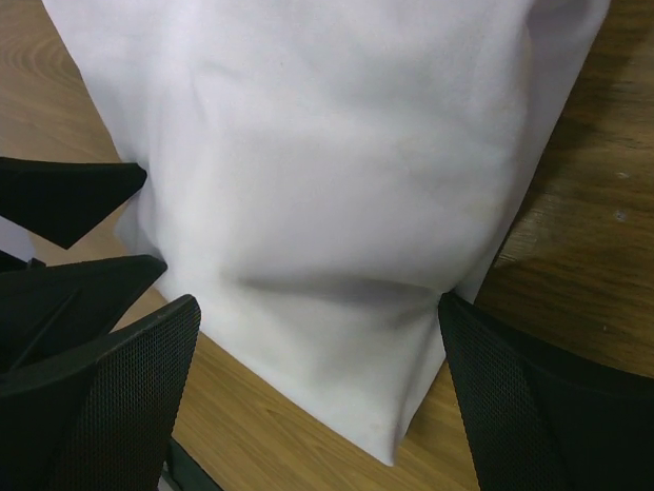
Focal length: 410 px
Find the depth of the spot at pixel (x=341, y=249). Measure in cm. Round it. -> 13 centimeters
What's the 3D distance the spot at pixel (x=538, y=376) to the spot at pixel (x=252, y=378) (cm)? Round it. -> 24 centimeters
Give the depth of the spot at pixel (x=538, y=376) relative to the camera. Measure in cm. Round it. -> 8 centimeters
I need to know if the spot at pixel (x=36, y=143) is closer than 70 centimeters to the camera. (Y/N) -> Y
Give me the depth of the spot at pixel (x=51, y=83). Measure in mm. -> 339 millimeters
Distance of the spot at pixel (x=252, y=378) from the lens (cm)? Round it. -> 28 centimeters
